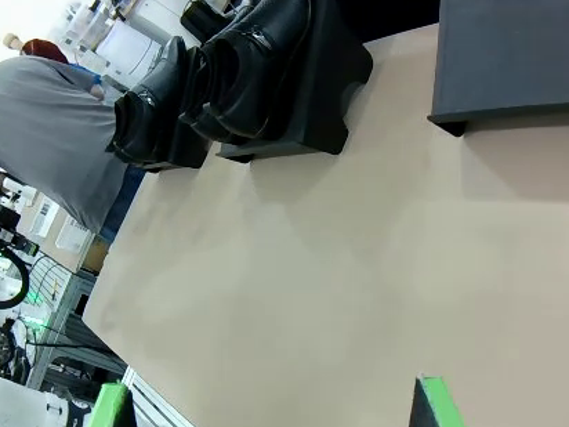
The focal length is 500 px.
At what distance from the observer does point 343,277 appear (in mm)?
527

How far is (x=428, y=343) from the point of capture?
1.341 ft

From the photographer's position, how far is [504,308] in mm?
370

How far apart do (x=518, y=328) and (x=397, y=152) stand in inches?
10.32

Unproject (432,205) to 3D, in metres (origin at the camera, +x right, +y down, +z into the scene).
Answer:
(0.147, -0.010, 0.481)

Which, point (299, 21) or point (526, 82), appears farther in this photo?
point (299, 21)

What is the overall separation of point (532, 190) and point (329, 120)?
0.968 ft

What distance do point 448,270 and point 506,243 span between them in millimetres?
59

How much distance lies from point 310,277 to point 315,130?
7.16 inches

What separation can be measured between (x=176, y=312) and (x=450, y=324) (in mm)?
475

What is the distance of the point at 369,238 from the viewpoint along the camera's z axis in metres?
0.525

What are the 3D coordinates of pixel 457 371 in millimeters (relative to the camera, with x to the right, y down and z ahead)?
(142, 124, 374)

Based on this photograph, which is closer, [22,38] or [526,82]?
[526,82]

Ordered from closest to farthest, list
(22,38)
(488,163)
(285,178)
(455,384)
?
(455,384) < (488,163) < (285,178) < (22,38)

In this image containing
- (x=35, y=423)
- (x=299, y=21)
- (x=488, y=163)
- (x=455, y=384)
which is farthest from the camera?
(x=35, y=423)

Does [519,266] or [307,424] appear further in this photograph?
[307,424]

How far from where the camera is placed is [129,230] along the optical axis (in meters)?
1.094

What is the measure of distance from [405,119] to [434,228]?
166 mm

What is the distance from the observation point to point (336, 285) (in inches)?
20.79

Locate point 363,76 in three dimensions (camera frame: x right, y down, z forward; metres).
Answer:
(0.110, -0.190, 0.671)

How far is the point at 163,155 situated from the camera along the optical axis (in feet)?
3.072

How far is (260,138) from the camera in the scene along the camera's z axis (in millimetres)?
672

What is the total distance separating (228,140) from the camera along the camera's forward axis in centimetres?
70.1
